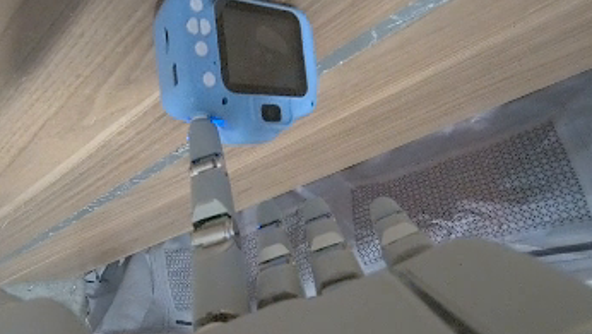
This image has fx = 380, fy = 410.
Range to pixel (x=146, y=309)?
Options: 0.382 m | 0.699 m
0.699 m

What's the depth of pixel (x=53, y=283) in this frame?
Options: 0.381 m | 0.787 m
0.787 m

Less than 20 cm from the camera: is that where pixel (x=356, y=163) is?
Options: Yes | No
No

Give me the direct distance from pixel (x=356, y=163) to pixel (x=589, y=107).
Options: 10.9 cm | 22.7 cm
22.7 cm

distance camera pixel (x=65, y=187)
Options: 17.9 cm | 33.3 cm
33.3 cm

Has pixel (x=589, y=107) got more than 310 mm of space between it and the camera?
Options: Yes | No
Yes

